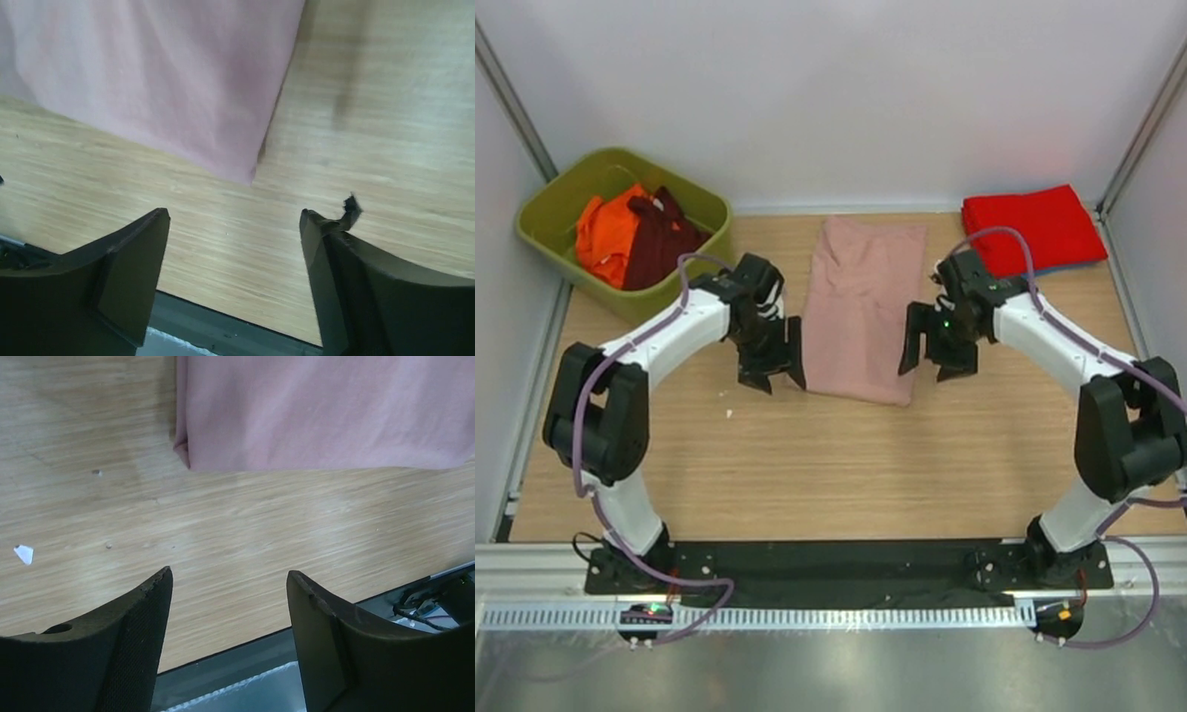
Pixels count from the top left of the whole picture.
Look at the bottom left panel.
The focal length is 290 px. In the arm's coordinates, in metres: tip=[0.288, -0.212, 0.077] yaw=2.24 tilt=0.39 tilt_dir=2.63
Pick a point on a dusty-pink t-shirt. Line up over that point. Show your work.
Dusty-pink t-shirt: pixel (319, 408)
Spot straight below the gripper: (197, 502)
Offset right in the picture ~ 0.066 m
Offset up in the picture ~ 0.060 m
Picture right, in the arm's axes = (cos(yaw), sin(yaw)) = (cos(2.24), sin(2.24)) = (-0.620, 0.784)
Picture up, in the arm's axes = (-sin(yaw), cos(yaw)) = (-0.784, -0.620)
Move = offset right * picture right + offset up * picture up = 0.066 * (-0.620, 0.784) + 0.060 * (-0.784, -0.620) = (-0.088, 0.015) m
Goal = tip + move = (0.288, -0.212) + (-0.088, 0.015) = (0.200, -0.197) m
Length of the move = sqrt((-0.088)**2 + 0.015**2) = 0.089 m
Lined up before moving (within 0.02 m)? 0.089 >= 0.02, so no
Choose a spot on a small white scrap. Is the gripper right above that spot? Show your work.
Small white scrap: pixel (24, 553)
Spot straight below the gripper: (197, 502)
Offset right in the picture ~ -0.109 m
Offset up in the picture ~ -0.012 m
Picture right, in the arm's axes = (cos(yaw), sin(yaw)) = (cos(2.24), sin(2.24)) = (-0.620, 0.784)
Picture up, in the arm's axes = (-sin(yaw), cos(yaw)) = (-0.784, -0.620)
Move = offset right * picture right + offset up * picture up = -0.109 * (-0.620, 0.784) + (-0.012) * (-0.784, -0.620) = (0.077, -0.078) m
Goal = tip + move = (0.288, -0.212) + (0.077, -0.078) = (0.365, -0.290) m
Length of the move = sqrt(0.077**2 + (-0.078)**2) = 0.110 m
Lined up (within 0.02 m)? 0.110 >= 0.02, so no
